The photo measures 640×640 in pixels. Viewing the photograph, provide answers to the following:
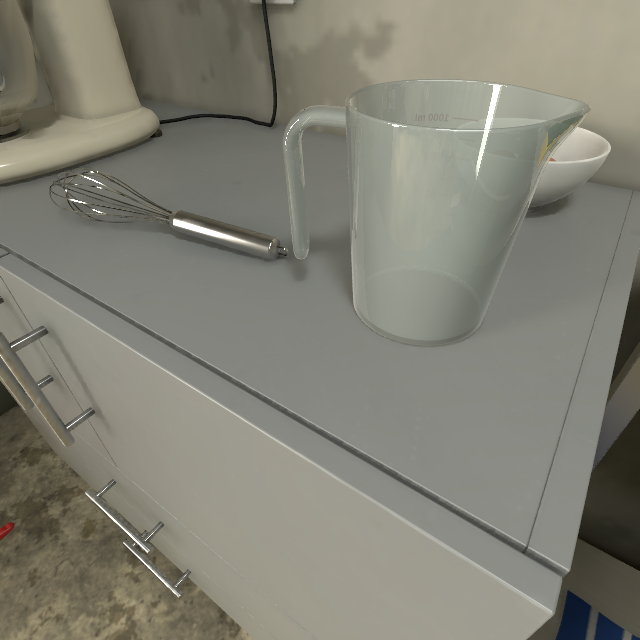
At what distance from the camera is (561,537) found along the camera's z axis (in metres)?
0.191

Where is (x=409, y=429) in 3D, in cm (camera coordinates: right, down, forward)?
(5.1, 6.3, 23.7)

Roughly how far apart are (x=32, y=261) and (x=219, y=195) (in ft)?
0.678

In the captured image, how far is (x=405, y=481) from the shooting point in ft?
0.713

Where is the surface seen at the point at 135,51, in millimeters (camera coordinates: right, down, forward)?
(-374, -545, 841)

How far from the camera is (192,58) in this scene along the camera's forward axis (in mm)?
766

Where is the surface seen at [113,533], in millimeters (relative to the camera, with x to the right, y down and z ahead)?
(-510, 527, 1023)

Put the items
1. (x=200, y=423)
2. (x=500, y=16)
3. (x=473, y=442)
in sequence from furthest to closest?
(x=500, y=16)
(x=200, y=423)
(x=473, y=442)

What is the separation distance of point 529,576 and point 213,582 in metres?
0.664

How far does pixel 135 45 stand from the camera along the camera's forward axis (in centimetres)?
83.2

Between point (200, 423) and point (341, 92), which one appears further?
point (341, 92)

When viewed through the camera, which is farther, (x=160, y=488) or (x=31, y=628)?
(x=31, y=628)

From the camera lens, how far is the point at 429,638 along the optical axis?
0.863 ft

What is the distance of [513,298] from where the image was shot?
1.084 ft

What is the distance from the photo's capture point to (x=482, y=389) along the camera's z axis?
0.850ft

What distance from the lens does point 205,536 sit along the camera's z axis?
51.4 cm

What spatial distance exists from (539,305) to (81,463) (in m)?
0.930

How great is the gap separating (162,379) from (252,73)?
62.3cm

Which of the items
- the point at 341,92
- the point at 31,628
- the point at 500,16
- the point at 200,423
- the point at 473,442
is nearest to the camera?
the point at 473,442

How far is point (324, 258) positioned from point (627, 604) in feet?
2.749

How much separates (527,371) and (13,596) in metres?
1.196

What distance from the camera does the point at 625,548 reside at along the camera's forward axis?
2.619ft

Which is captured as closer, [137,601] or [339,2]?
[339,2]
